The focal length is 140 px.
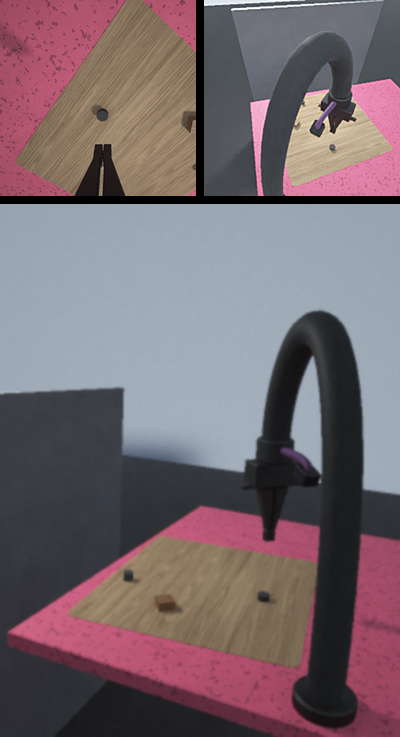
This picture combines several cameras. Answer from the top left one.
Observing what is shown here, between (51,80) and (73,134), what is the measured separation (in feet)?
0.435

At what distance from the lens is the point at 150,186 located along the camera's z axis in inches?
14.62

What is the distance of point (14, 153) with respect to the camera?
37.8 centimetres

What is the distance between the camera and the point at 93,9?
0.819ft

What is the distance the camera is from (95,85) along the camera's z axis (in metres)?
0.294

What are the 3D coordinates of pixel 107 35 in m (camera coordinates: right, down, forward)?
(0.018, -0.114, 0.259)

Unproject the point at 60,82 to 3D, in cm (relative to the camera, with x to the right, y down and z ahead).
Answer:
(-7.5, -3.1, 30.1)

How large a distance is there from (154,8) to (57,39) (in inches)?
7.11

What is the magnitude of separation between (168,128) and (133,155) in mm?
106

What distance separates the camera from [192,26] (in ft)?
0.783

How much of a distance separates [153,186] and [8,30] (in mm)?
486

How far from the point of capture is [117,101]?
0.985ft

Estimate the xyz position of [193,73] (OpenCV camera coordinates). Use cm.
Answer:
(18.7, -4.9, 26.3)

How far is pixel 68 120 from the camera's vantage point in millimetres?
328

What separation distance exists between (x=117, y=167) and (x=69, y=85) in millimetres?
237

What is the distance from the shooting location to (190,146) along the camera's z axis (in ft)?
1.043

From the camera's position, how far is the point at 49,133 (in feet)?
1.133
